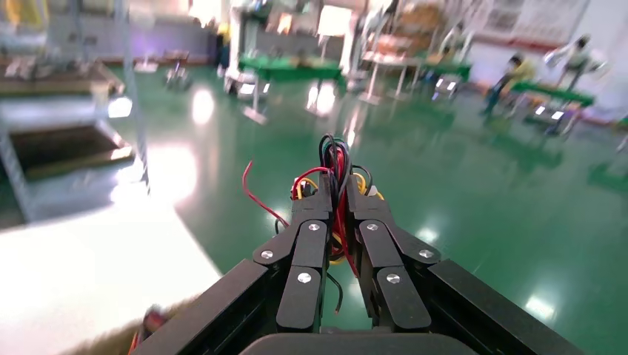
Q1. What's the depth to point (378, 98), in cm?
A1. 476.5

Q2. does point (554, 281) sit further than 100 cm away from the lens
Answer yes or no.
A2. Yes.

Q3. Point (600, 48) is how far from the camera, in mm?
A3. 5083

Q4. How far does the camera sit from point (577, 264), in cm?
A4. 198.1

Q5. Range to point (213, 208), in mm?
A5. 2005

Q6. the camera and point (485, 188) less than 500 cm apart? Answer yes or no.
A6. Yes.

